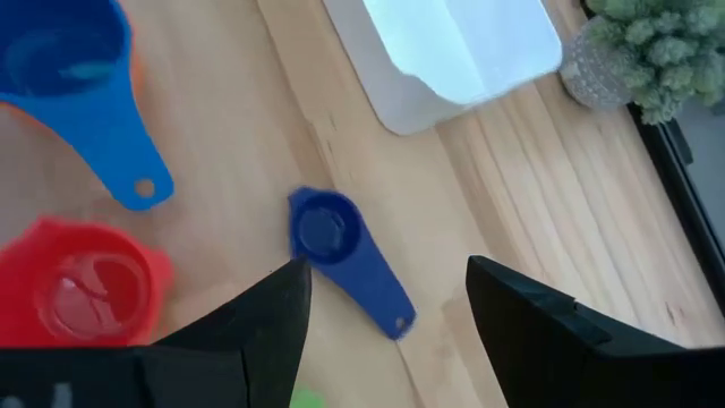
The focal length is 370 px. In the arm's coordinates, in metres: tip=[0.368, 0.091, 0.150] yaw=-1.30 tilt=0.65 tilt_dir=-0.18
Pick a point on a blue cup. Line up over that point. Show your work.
Blue cup: pixel (64, 37)
Going straight down, the gripper lands at: (300, 279)
Gap right in the picture: about -0.164 m
Gap up in the picture: about 0.152 m
Picture right, in the arm's axes = (cos(yaw), sin(yaw)) = (cos(-1.30), sin(-1.30)) = (0.267, -0.964)
Picture up, in the arm's axes = (-sin(yaw), cos(yaw)) = (0.964, 0.267)
Move = gap right * picture right + gap up * picture up = -0.164 * (0.267, -0.964) + 0.152 * (0.964, 0.267) = (0.103, 0.199) m
Target = tip + move = (0.368, 0.091) + (0.103, 0.199) = (0.471, 0.290) m
Distance to move = sqrt(0.103^2 + 0.199^2) = 0.224 m
Lined up before the move (within 0.02 m)? 0.224 >= 0.02, so no
